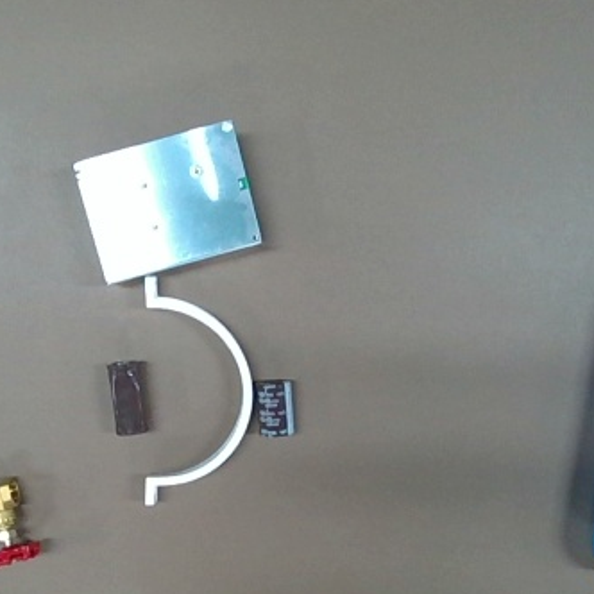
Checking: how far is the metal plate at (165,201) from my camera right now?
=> I'd say 54.8 cm.
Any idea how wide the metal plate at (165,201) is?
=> Looks like 12.9 cm.
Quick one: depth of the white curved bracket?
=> 57.9 cm from the camera.
